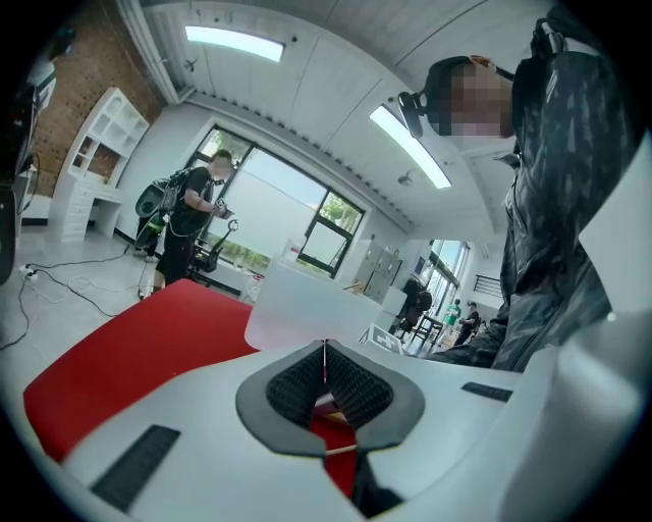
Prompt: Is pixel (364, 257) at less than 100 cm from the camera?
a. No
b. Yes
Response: a. No

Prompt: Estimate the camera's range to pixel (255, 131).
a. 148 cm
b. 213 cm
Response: b. 213 cm

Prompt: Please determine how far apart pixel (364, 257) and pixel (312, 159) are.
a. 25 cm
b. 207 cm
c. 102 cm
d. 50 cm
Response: b. 207 cm

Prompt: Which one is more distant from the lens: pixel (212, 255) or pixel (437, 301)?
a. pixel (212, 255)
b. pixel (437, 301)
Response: b. pixel (437, 301)

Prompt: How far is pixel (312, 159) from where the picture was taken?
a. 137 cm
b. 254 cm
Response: b. 254 cm

